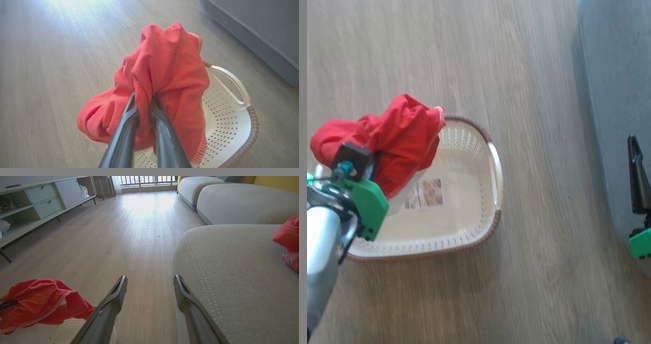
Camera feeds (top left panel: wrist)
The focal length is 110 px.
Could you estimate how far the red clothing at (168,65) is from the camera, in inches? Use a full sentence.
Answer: From where the picture was taken, the red clothing at (168,65) is about 3.5 inches away.
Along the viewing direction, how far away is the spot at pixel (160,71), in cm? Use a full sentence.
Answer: Looking through the camera, the spot at pixel (160,71) is about 8.8 centimetres away.
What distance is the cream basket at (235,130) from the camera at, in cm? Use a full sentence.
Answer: The cream basket at (235,130) sits 25.3 centimetres from the camera.
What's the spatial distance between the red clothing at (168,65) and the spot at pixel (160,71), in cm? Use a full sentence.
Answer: From the red clothing at (168,65) to the spot at pixel (160,71) it is 0.8 centimetres.
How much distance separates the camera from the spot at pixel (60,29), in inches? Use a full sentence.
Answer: The spot at pixel (60,29) appears at a camera distance of 26.0 inches.
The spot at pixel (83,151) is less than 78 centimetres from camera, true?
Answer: yes
